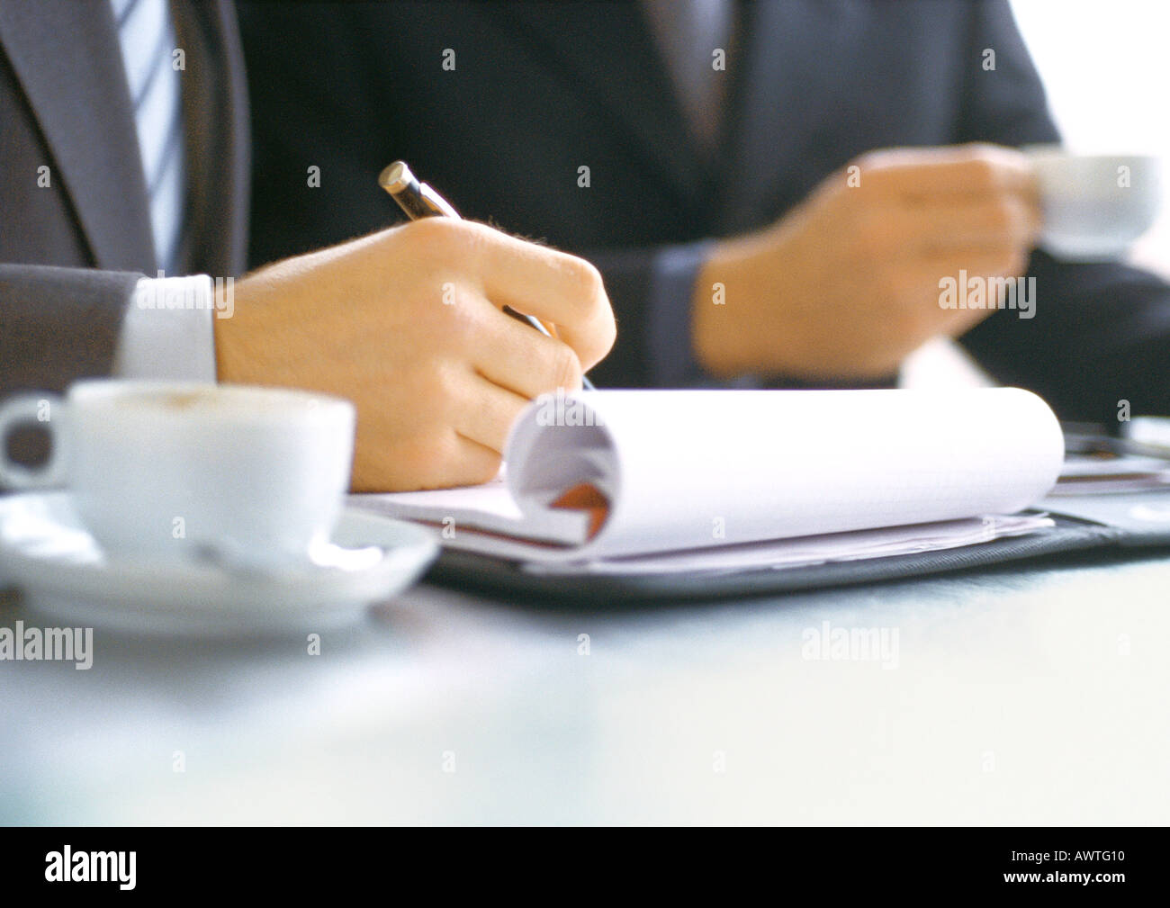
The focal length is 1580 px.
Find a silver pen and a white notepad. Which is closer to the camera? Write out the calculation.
Silver pen: pixel (436, 207), depth ≈ 59.6 cm
White notepad: pixel (752, 476), depth ≈ 45.8 cm
Compare the depths: 45.8 < 59.6
Closer: white notepad
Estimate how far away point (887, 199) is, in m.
0.840
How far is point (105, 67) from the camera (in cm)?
75.4
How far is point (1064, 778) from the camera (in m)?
0.367
